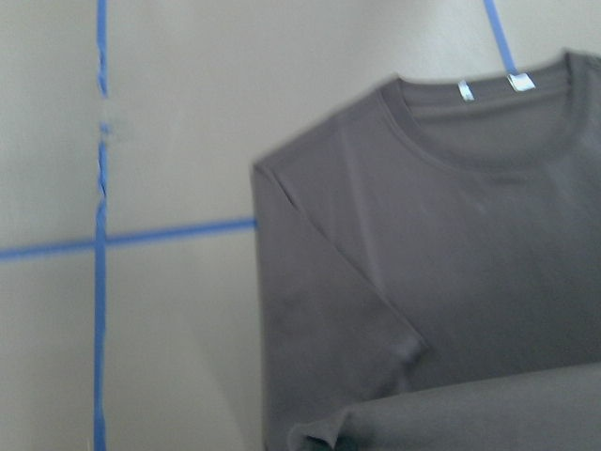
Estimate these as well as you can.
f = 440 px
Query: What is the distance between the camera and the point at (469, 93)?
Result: 0.400 meters.
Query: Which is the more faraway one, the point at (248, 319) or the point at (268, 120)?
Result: The point at (268, 120).
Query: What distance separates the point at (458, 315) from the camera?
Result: 0.340 meters.
